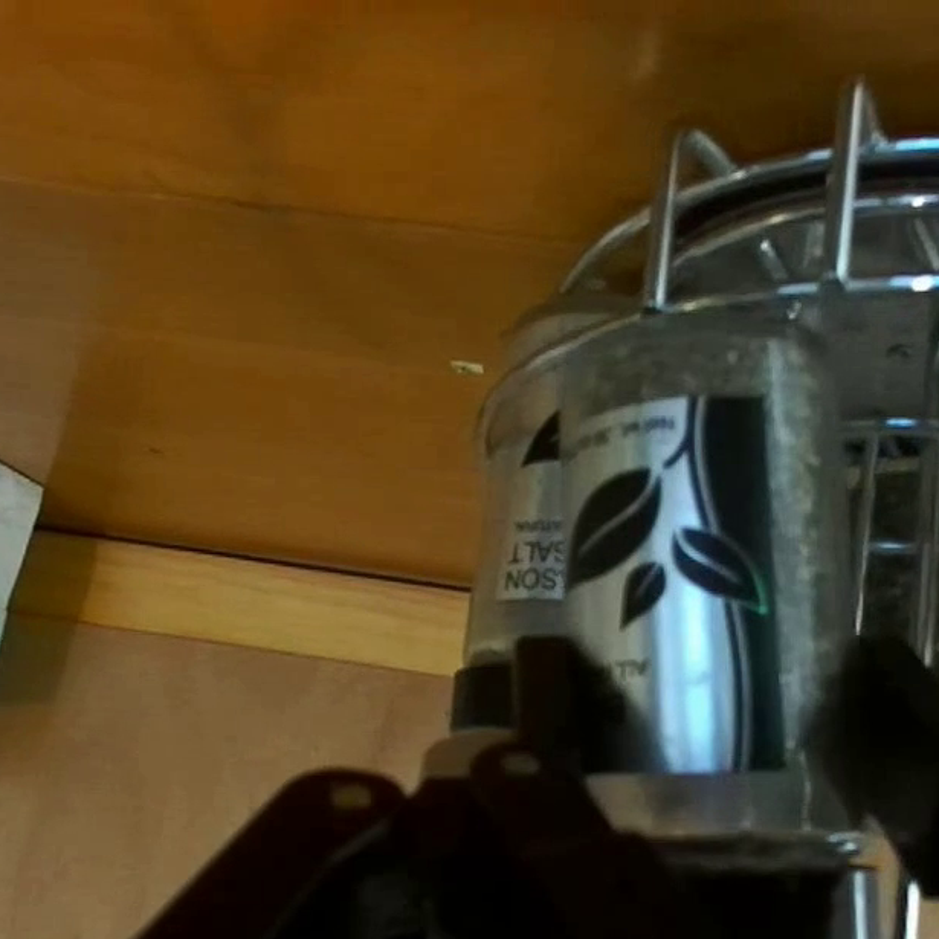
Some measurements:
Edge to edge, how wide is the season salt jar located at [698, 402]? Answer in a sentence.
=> Side to side, the width of the season salt jar located at [698, 402] is about 3.9cm.
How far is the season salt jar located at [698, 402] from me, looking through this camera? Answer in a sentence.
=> The z-distance from the camera to the season salt jar located at [698, 402] is 15.7cm.
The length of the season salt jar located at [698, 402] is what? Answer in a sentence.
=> The span of the season salt jar located at [698, 402] along its longest direction is 6.5cm.
